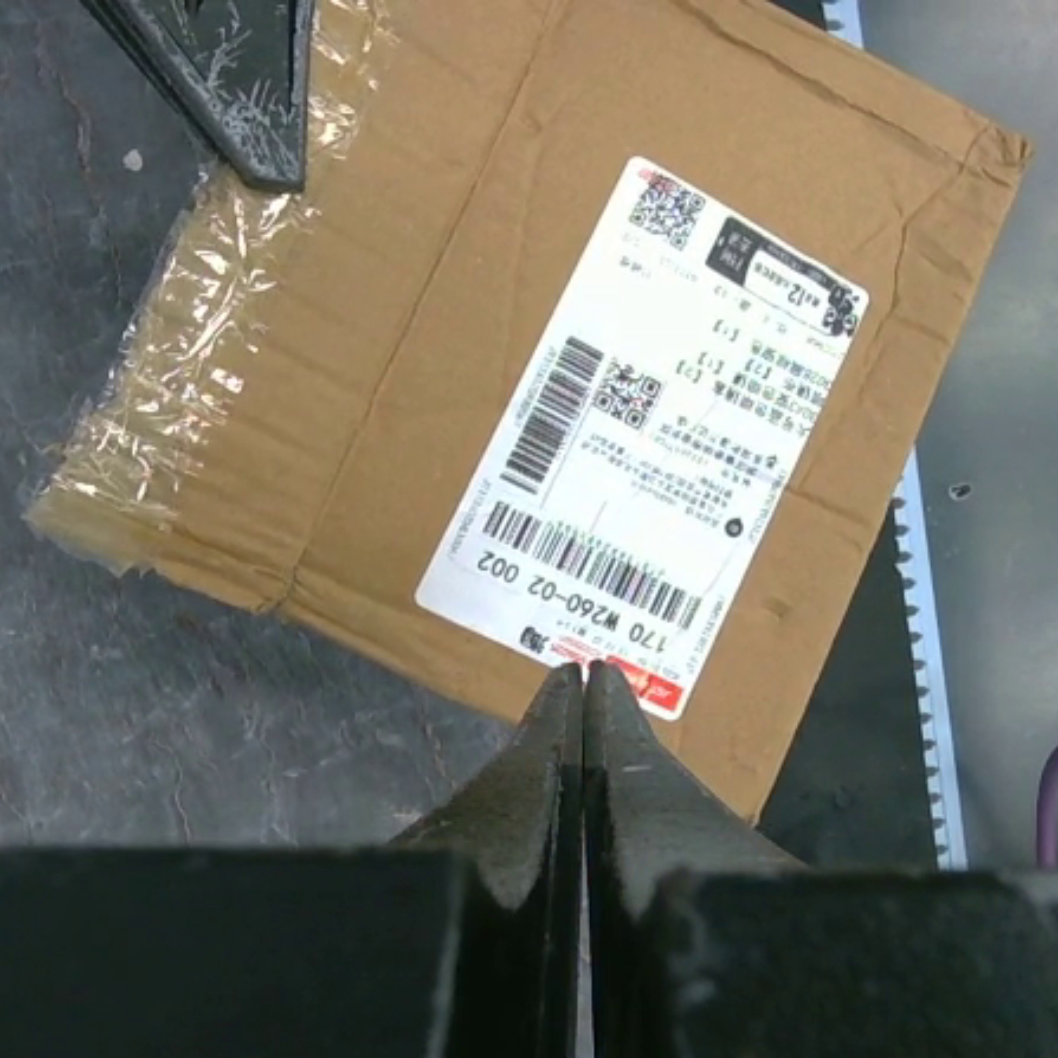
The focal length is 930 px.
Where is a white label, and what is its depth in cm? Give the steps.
Pixel: (607, 531)
Endpoints: (544, 661), (755, 227)
Span in pixels = sqrt((755 - 544)^2 + (661 - 227)^2) = 483 px
Real span ≈ 12.8 cm
Distance from the camera = focal length * real span / span in pixels = 930 * 12.8 / 483 = 24.6 cm
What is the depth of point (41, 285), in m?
0.320
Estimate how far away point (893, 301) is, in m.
0.252
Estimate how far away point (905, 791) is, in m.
0.375
